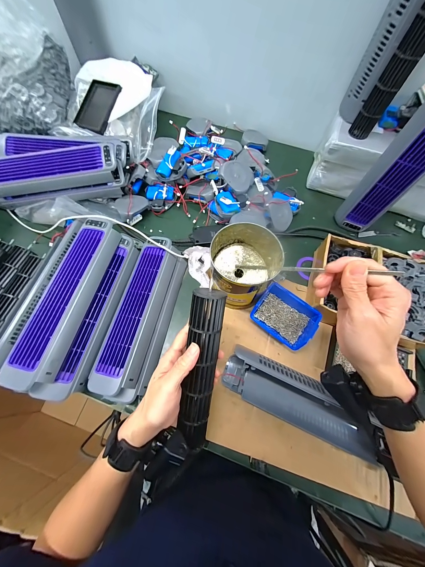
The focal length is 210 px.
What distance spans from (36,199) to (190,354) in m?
0.513

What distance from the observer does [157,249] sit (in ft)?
1.430

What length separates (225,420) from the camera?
0.364 meters

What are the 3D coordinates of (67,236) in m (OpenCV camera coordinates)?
(-0.279, -0.090, 0.410)

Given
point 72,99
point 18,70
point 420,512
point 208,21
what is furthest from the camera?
point 208,21

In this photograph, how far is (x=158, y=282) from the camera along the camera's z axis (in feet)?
1.337

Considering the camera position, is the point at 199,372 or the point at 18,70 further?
the point at 18,70

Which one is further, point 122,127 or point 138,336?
point 122,127

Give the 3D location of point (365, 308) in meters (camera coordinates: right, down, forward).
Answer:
(0.144, 0.024, 0.200)

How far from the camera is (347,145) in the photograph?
47.3 centimetres

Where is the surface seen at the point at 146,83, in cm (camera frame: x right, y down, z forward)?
(-17.1, -51.6, 55.1)

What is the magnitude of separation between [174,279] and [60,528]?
14.31 inches

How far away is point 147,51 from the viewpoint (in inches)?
25.30

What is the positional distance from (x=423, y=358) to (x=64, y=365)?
2.207ft

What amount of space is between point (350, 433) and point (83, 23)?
1.043 meters

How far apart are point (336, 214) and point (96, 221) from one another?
0.553 meters

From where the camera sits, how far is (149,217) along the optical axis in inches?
20.80

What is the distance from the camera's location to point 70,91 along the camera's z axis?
1.886 ft

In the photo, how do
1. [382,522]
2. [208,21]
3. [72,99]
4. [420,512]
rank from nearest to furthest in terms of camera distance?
1. [420,512]
2. [382,522]
3. [72,99]
4. [208,21]

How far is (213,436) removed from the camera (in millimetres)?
355

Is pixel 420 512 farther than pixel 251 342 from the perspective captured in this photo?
No

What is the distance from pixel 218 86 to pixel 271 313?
30.10 inches

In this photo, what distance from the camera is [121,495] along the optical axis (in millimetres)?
266
